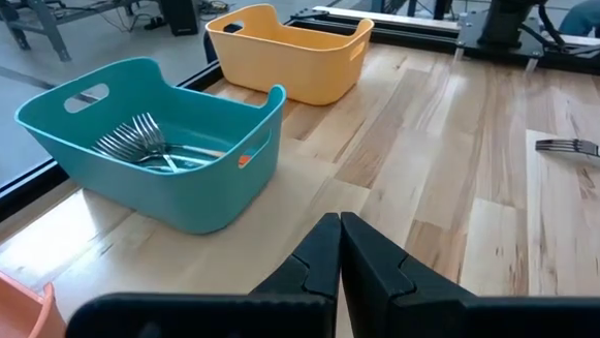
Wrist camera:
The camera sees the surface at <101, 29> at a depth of 3.504 m.
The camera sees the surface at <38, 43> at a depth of 3.222 m.
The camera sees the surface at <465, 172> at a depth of 0.318 m.
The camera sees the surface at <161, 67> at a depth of 2.736 m.
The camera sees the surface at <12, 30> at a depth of 3.108 m.
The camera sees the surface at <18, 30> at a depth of 3.142 m.
